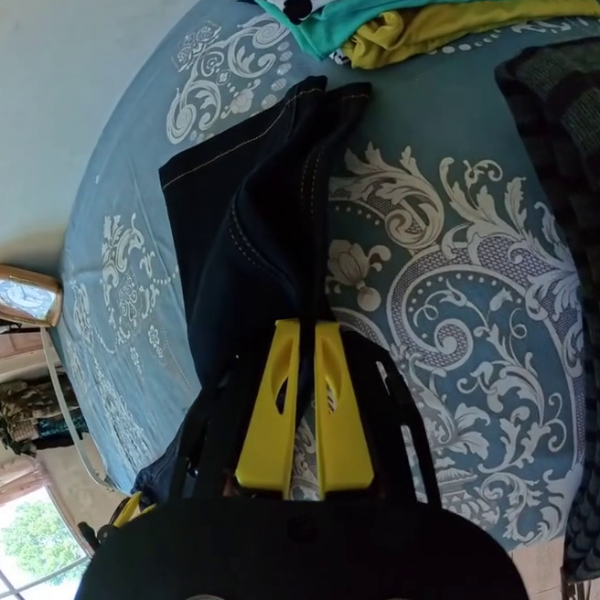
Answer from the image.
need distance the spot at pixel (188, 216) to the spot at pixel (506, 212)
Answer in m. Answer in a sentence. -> The vector from the spot at pixel (188, 216) to the spot at pixel (506, 212) has a length of 0.306 m.
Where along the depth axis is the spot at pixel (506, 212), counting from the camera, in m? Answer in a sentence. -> Relative to the camera, the spot at pixel (506, 212) sits at a depth of 0.138 m.
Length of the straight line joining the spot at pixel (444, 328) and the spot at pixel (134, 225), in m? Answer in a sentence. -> The 3D distance between the spot at pixel (444, 328) and the spot at pixel (134, 225) comes to 0.478 m.
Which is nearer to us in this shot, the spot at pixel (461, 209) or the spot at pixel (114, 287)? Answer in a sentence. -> Checking the spot at pixel (461, 209) against the spot at pixel (114, 287), the one with less depth is the spot at pixel (461, 209).
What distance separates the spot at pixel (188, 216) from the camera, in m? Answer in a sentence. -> The camera depth at the spot at pixel (188, 216) is 0.279 m.
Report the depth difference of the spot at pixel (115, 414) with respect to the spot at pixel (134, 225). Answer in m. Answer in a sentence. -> The difference in camera distance, the spot at pixel (115, 414) minus the spot at pixel (134, 225), is 0.195 m.
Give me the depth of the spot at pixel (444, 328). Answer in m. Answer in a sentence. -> The z-distance from the camera to the spot at pixel (444, 328) is 0.167 m.
